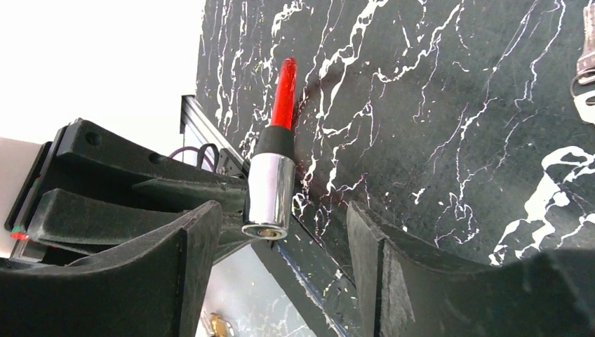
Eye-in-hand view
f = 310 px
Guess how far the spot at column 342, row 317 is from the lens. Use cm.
35.3
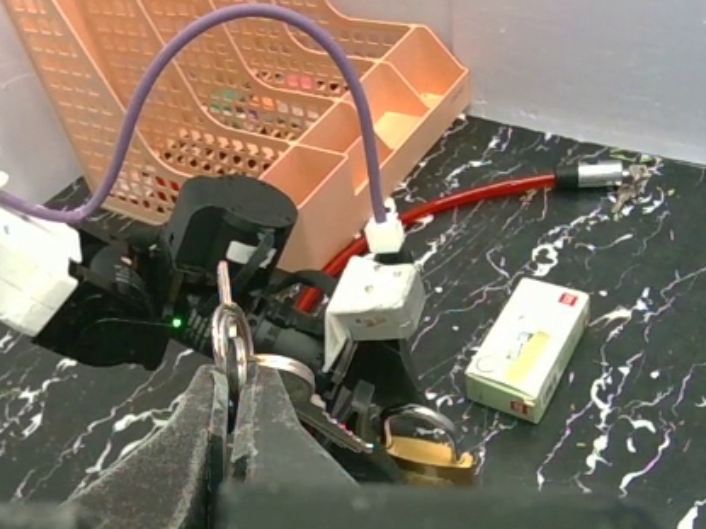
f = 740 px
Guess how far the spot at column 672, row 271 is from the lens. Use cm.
65.0
